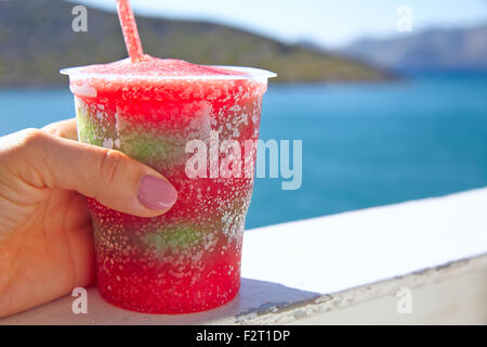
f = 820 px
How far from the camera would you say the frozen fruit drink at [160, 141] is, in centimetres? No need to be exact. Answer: 35 centimetres
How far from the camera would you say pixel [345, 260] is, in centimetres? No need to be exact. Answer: 45 centimetres
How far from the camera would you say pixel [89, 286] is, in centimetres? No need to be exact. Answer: 41 centimetres
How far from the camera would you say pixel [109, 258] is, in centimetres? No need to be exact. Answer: 38 centimetres
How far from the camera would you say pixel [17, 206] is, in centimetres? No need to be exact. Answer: 36 centimetres
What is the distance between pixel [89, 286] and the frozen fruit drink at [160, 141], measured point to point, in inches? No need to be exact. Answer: 4 inches
